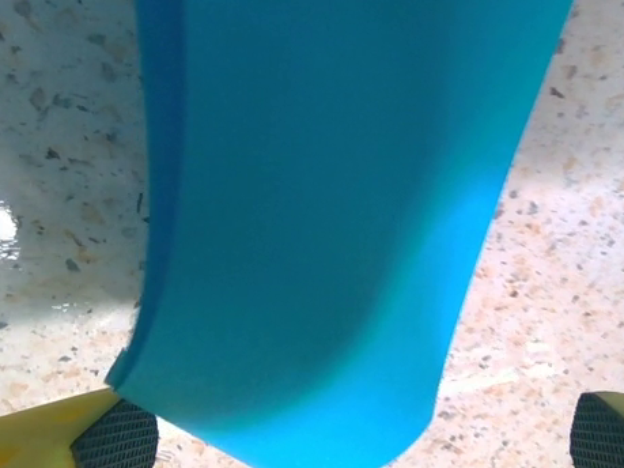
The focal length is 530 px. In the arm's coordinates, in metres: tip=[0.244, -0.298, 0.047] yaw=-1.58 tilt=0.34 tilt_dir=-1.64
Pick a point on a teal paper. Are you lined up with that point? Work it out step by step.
Teal paper: at (348, 49)
Where the gripper would land: (317, 311)
Offset right in the picture ≈ 0.008 m
Offset up in the picture ≈ 0.056 m
Picture right, in the arm's axes = (cos(yaw), sin(yaw)) = (cos(-1.58), sin(-1.58)) = (-0.009, -1.000)
Picture up, in the arm's axes = (-sin(yaw), cos(yaw)) = (1.000, -0.009)
Move = offset right × picture right + offset up × picture up = 0.008 × (-0.009, -1.000) + 0.056 × (1.000, -0.009) = (0.056, -0.009) m
Goal = tip + move = (0.244, -0.298) + (0.056, -0.009) = (0.300, -0.307) m
Length of the move = √(0.056² + (-0.009)²) = 0.057 m
Lined up (within 0.02 m)? 0.057 ≥ 0.02, so no
